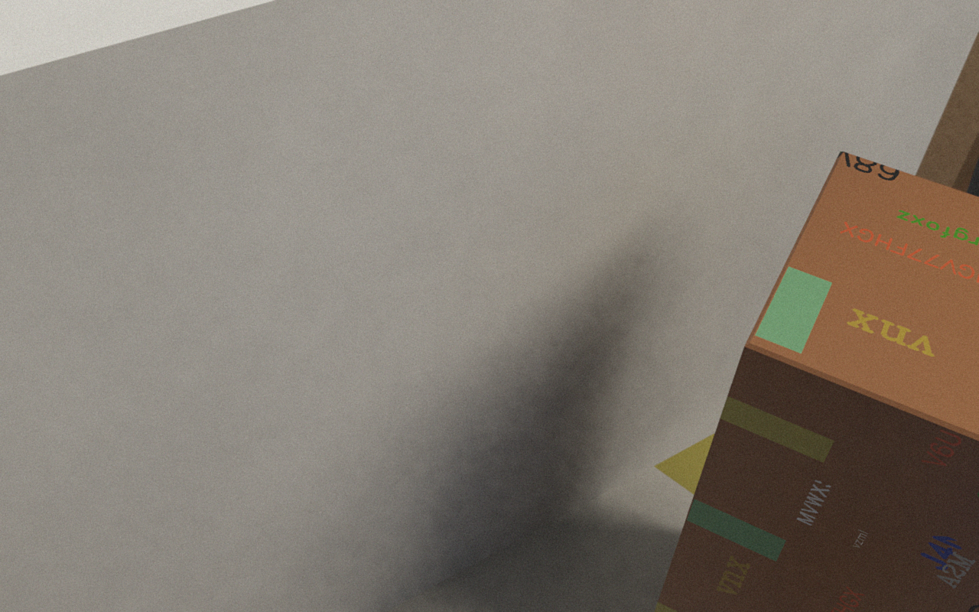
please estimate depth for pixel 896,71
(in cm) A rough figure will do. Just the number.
33

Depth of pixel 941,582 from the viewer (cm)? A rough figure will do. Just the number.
24

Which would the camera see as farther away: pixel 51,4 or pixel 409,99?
pixel 409,99

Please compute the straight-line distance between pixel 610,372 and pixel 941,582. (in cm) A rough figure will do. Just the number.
14

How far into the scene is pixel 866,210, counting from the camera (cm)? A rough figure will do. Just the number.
26

